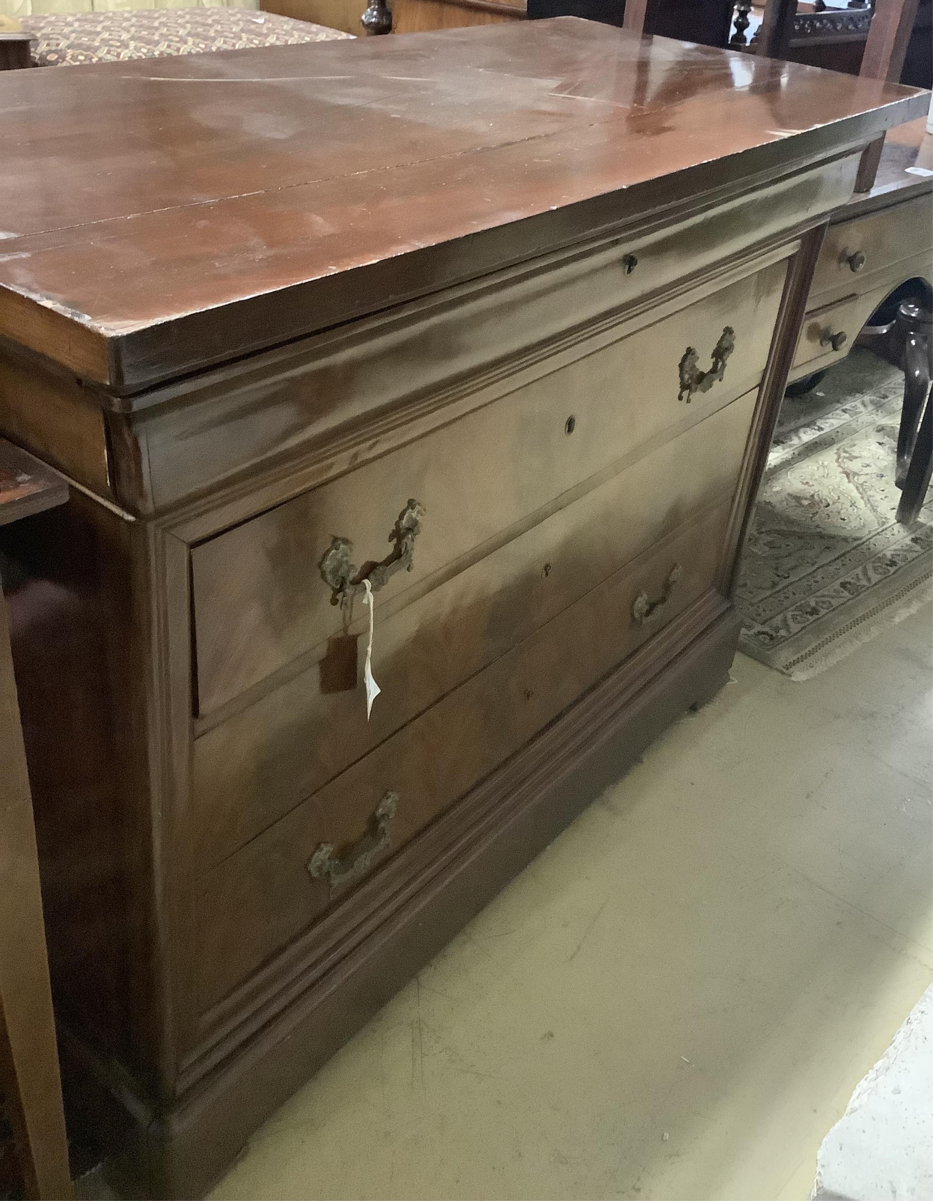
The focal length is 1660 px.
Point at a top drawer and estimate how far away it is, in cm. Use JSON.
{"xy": [465, 485], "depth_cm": 180.6}
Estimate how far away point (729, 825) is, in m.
2.52
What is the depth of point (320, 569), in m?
1.64
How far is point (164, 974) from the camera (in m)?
1.69
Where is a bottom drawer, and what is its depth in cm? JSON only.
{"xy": [439, 758], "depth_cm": 202.3}
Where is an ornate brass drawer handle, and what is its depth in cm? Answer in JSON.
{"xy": [371, 571], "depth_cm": 171.4}
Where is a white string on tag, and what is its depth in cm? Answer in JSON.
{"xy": [369, 657], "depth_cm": 175.5}
